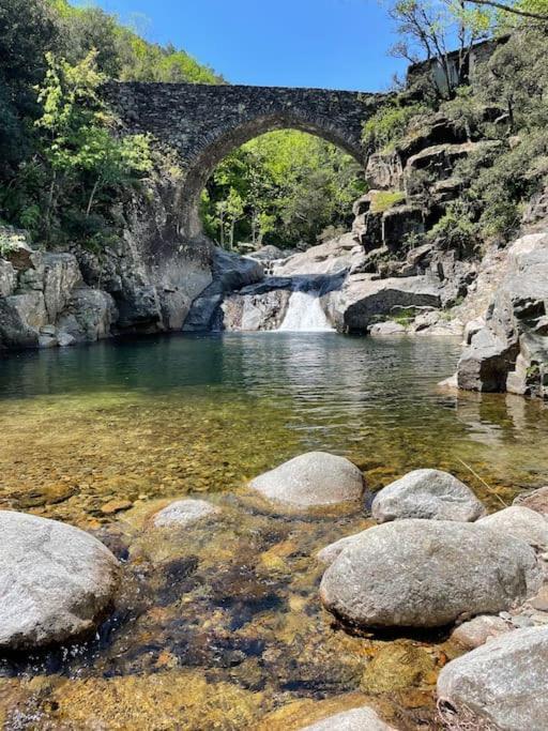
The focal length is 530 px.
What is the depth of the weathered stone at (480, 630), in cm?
251.6
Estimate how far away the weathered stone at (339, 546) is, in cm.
332.8
